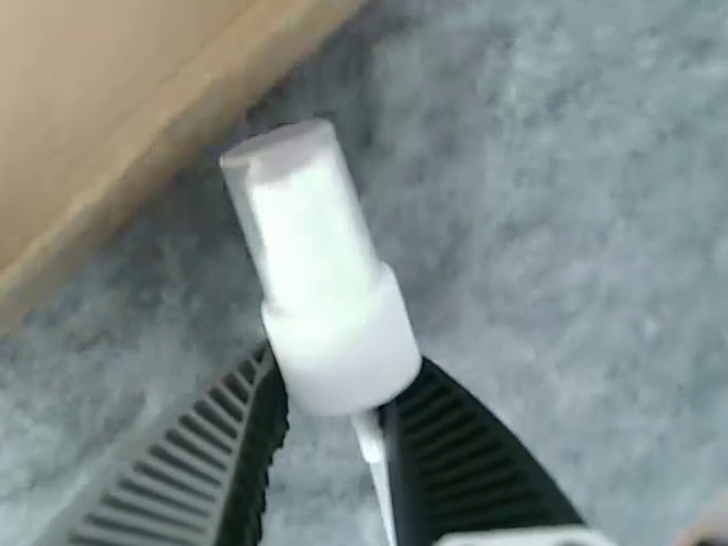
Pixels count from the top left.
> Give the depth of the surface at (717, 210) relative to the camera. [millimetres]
132 millimetres.
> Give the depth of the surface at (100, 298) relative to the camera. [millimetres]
127 millimetres.
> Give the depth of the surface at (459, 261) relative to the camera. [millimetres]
129 millimetres.
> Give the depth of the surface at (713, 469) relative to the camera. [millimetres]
141 millimetres.
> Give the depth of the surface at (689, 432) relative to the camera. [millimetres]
139 millimetres.
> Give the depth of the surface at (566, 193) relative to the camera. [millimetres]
129 millimetres.
